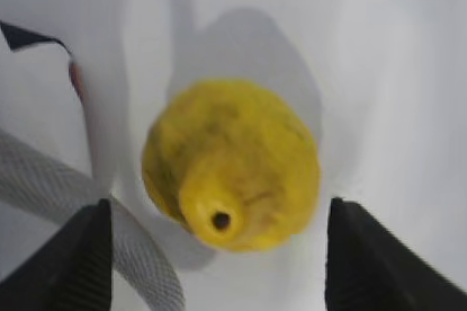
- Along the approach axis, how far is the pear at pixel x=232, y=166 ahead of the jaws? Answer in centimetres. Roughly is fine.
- 6 cm from the fingertips.
